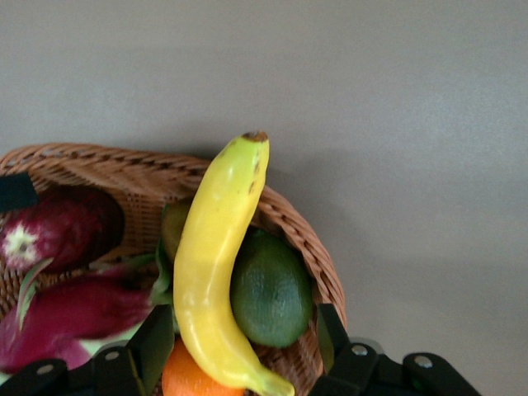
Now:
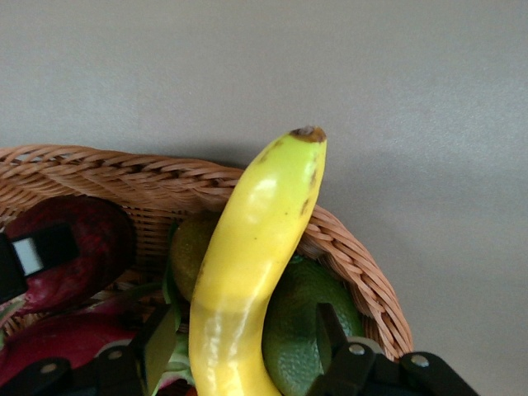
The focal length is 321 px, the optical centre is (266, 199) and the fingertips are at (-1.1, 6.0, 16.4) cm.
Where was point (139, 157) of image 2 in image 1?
[137, 153]
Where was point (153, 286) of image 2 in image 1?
[148, 258]
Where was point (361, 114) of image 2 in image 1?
[315, 118]
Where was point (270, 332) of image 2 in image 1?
[238, 287]
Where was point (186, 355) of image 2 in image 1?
[171, 305]
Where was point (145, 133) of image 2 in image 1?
[143, 133]
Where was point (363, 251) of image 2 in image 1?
[306, 225]
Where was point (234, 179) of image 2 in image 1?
[205, 169]
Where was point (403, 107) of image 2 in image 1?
[348, 113]
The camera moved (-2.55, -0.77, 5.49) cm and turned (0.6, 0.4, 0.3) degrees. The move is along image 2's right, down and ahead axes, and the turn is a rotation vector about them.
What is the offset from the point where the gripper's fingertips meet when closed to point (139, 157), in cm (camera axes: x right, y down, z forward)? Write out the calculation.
Match in image 1: (137, 153)
Lens distortion: small
Without the rotation = (137, 153) rotated by (-0.6, -0.4, -0.3) degrees = (134, 157)
Disparity in x = 134 - 139 = -5 px, too small to triangulate
Estimated depth: about 18.5 cm
Right of the camera = (x - centre x) * depth / focal length = (139 - 266) * 18.5 / 321 = -7.3 cm
Down from the camera = (y - centre y) * depth / focal length = (157 - 199) * 18.5 / 321 = -2.4 cm
From the fingertips = (right, down, depth) - fingertips = (-7.3, -2.4, 18.5) - (-1.1, 6.0, 16.4) = (-6.2, -8.4, 2.1) cm
Is that point where the fingertips would close? no
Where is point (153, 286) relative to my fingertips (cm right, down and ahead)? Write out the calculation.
Match in image 1: (148, 258)
Lens distortion: small
Without the rotation = (148, 258) rotated by (-0.6, -0.4, -0.3) degrees = (146, 262)
Disparity in y = 262 - 286 = -24 px
Pixels from centre = 262 - 199 = 63 px
Depth = (focal length * move down - pixels from centre * move ahead) / disparity = (321 * (-0.77) - 63 * 5.49) / (-24) = (-247.17 - 345.87) / (-24) = -593.04 / (-24) = 24.7 cm
Right of the camera = (x - centre x) * depth / focal length = (153 - 266) * 24.7 / 321 = -8.7 cm
Down from the camera = (y - centre y) * depth / focal length = (286 - 199) * 24.7 / 321 = 6.7 cm
From the fingertips = (right, down, depth) - fingertips = (-8.7, 6.7, 24.7) - (-1.1, 6.0, 16.4) = (-7.6, 0.7, 8.3) cm
Is that point where the fingertips would close? no
